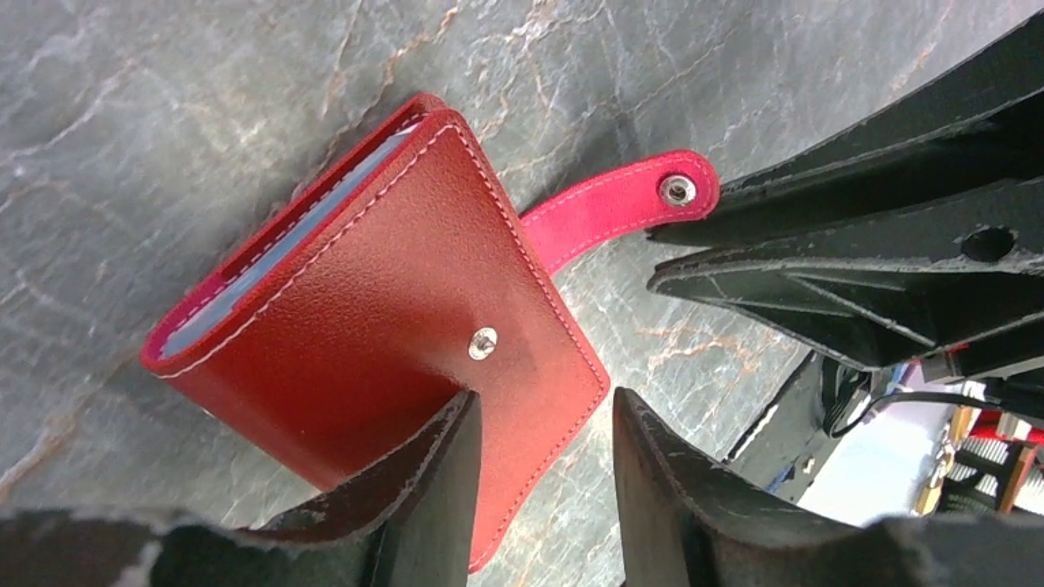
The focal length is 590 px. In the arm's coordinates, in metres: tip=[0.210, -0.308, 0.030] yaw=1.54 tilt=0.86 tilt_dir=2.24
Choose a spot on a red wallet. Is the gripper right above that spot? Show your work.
Red wallet: at (383, 305)
Where the gripper would land: (519, 389)
Error right in the picture ~ -0.037 m
Error up in the picture ~ 0.033 m
Picture right, in the arm's axes = (cos(yaw), sin(yaw)) = (cos(1.54), sin(1.54)) = (0.031, 1.000)
Picture up, in the arm's axes = (-sin(yaw), cos(yaw)) = (-1.000, 0.031)
Move = error right * picture right + error up * picture up = -0.037 * (0.031, 1.000) + 0.033 * (-1.000, 0.031) = (-0.034, -0.036) m
Goal = tip + move = (0.210, -0.308) + (-0.034, -0.036) = (0.176, -0.344) m
Distance to move = sqrt((-0.034)**2 + (-0.036)**2) = 0.050 m
Lined up (within 0.02 m)? 0.050 >= 0.02, so no
